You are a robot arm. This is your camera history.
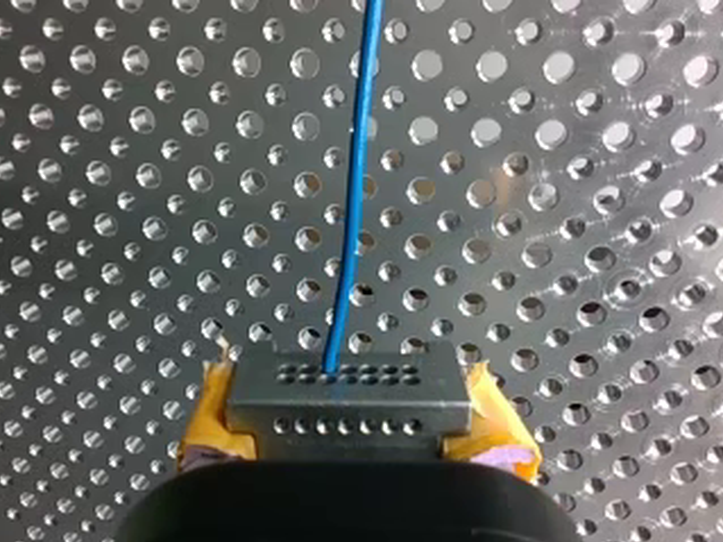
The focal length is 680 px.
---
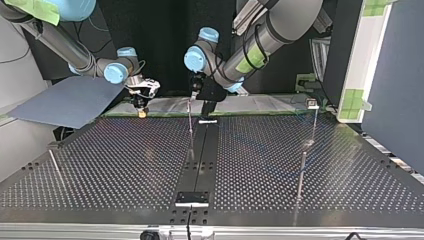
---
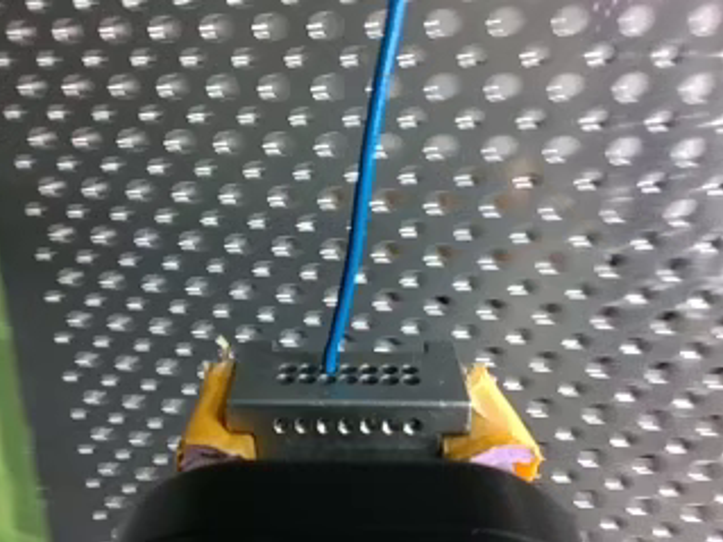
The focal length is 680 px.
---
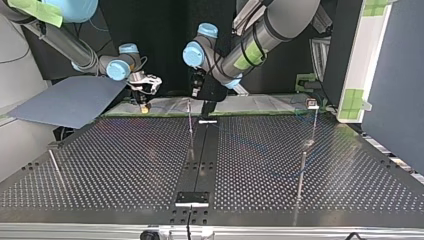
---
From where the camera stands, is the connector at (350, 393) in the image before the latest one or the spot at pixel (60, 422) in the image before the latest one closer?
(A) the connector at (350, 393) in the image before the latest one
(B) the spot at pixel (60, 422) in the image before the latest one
(A) the connector at (350, 393) in the image before the latest one
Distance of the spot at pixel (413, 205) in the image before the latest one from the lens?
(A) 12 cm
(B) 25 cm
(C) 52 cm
(B) 25 cm
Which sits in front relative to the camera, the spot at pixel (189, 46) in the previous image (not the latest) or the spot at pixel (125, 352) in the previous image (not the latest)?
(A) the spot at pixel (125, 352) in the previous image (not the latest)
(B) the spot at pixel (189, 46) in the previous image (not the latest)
(B) the spot at pixel (189, 46) in the previous image (not the latest)
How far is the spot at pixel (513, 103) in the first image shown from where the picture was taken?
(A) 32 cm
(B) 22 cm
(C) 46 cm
(B) 22 cm
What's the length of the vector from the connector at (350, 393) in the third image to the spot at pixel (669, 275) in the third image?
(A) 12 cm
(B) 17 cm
(B) 17 cm
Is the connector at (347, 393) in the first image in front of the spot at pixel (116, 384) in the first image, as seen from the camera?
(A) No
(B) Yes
(B) Yes
